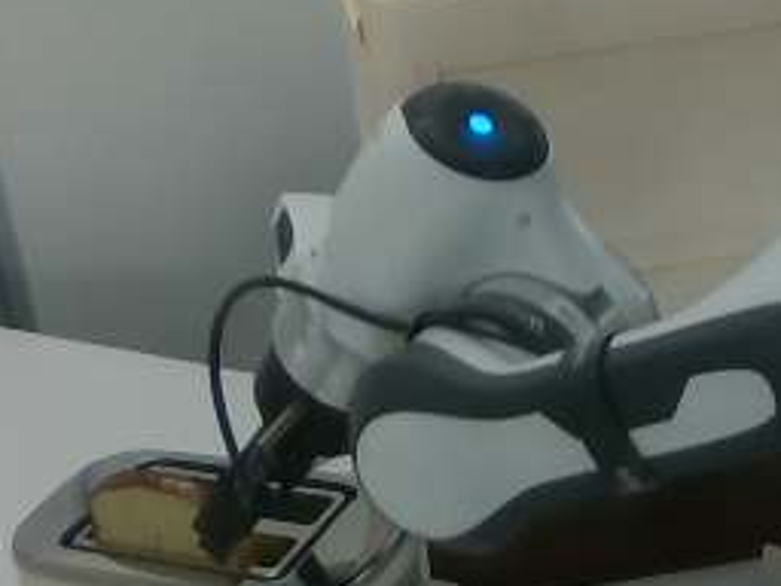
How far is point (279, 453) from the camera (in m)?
1.020
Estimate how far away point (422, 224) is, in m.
0.855
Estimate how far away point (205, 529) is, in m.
1.048
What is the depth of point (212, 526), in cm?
104.8
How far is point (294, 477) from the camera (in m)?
1.049
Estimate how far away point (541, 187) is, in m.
0.855
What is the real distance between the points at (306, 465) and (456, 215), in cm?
23.9
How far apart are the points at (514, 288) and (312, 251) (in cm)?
12.4
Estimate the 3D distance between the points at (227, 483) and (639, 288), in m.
0.260
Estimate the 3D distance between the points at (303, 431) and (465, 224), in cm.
19.2
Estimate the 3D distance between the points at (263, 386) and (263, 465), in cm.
4.6
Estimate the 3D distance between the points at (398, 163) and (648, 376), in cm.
17.6
